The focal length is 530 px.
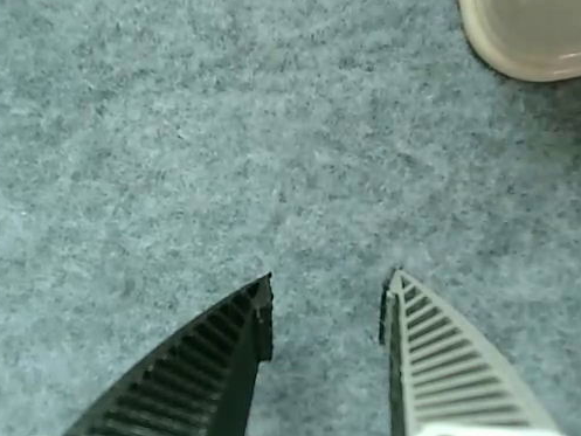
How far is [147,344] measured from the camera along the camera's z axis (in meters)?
0.13

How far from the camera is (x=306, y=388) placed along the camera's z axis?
125 millimetres

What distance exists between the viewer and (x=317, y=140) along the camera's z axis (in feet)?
0.42

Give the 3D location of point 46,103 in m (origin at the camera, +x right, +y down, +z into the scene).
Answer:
(-0.064, -0.030, 0.140)

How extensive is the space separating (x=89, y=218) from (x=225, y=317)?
52 mm

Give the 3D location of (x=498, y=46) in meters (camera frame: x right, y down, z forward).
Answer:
(0.047, -0.039, 0.119)

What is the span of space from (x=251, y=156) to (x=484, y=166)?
5.5 centimetres

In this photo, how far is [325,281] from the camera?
126 millimetres

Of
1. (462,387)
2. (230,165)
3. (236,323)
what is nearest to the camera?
(462,387)

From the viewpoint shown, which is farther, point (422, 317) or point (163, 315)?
point (163, 315)

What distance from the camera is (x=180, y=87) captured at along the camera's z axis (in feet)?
0.44

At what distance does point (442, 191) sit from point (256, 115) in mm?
49

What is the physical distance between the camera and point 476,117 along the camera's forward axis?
12.3 centimetres

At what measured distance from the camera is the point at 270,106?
0.429 ft

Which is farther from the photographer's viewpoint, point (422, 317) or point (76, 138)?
point (76, 138)

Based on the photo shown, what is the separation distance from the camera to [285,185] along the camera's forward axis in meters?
0.13

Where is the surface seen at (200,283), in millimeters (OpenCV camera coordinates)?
(-22, 16, 131)

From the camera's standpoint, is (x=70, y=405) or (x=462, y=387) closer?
(x=462, y=387)

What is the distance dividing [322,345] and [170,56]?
0.267 ft

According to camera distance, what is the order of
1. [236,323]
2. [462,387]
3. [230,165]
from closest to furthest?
[462,387] → [236,323] → [230,165]

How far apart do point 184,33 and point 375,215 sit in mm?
67

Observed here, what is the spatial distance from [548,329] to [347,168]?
58mm

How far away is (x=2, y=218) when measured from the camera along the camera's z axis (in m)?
0.14
